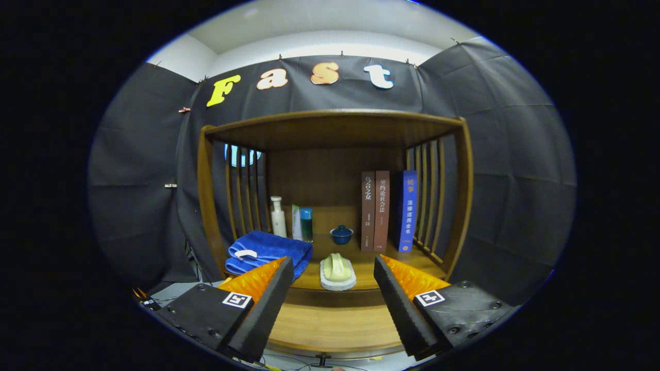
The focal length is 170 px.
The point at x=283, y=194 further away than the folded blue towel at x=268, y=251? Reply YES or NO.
YES

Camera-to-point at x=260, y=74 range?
855 mm

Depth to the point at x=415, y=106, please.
872 mm

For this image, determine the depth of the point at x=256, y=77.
855 mm

